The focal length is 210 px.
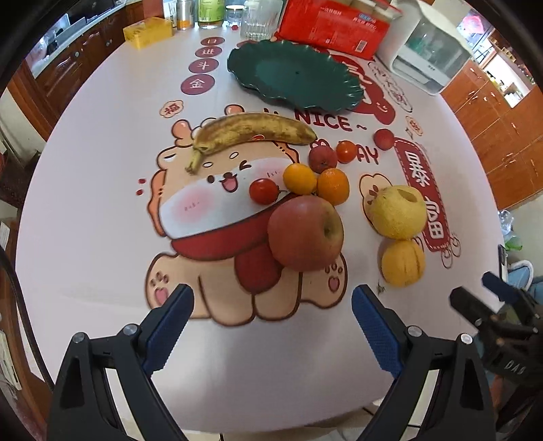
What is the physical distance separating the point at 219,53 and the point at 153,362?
469mm

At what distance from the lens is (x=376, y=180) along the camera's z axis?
10.13 inches

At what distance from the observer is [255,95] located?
0.265 meters

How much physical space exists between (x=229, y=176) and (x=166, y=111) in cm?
15.1

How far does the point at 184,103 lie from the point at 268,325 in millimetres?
303

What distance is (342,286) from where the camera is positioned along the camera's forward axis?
0.679 ft

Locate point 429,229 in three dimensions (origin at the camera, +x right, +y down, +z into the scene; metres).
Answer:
(0.249, -0.001, 0.256)

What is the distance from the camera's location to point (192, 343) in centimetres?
16.6

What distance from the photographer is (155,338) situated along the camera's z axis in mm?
67

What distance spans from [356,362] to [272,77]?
42.2 cm

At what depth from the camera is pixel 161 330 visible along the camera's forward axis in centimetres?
7.3

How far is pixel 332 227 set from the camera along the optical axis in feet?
0.548

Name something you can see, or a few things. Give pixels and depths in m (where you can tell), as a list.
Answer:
- yellow box (147, 32)
- small yellow melon (403, 262): 0.183 m
- dark green scalloped plate (293, 76): 0.287 m
- white appliance (431, 51)
- large red apple (305, 233): 0.157 m
- spotted banana (250, 130): 0.211 m

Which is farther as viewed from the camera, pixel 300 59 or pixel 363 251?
pixel 300 59

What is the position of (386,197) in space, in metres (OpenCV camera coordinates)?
(0.122, -0.034, 0.195)

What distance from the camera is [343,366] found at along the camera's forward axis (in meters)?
0.183

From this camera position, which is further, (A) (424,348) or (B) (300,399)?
(B) (300,399)
